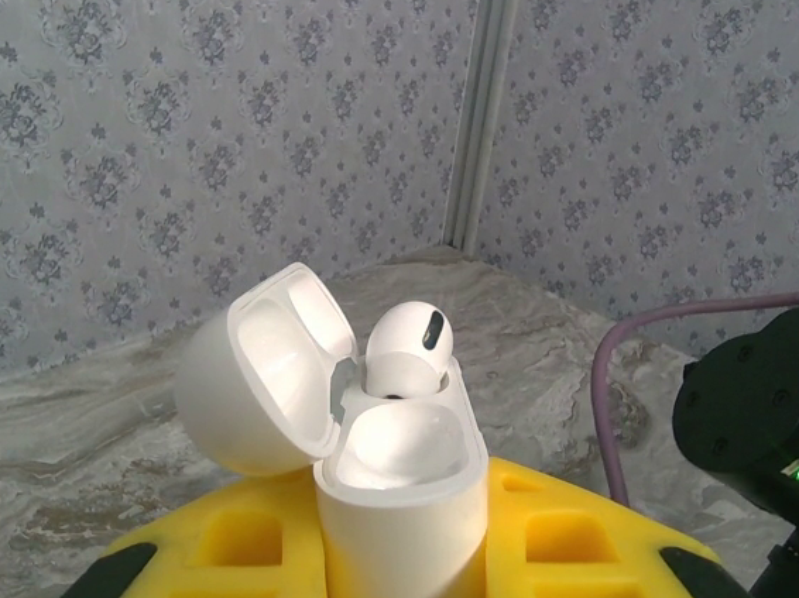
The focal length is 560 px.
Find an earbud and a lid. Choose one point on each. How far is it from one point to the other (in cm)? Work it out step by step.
Earbud: pixel (411, 340), depth ≈ 8.0 cm
Lid: pixel (257, 365), depth ≈ 6.6 cm
Gap in the image plane ≈ 1.9 cm
Depth gap = 8.0 - 6.6 = 1.4 cm
Straight-line distance = √(gap in the image plane² + depth gap²) = √(1.9² + 1.4²) = 2.4 cm
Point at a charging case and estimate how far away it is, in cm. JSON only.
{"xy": [267, 401], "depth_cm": 6.3}
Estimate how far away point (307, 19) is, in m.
0.593
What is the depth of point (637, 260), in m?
0.764
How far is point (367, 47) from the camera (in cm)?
66.8
